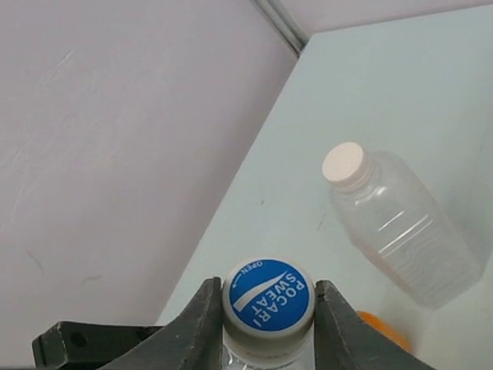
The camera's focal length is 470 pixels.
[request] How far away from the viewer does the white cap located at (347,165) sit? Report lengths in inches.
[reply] Maybe 14.5 in.
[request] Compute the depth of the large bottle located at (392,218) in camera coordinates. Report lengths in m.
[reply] The large bottle located at (392,218) sits about 0.390 m away.
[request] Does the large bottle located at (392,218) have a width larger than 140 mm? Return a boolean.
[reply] false
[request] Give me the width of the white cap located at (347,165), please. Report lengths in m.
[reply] About 0.037 m across.
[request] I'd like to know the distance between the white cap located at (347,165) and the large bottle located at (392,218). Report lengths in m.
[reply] Around 0.062 m, point to point.
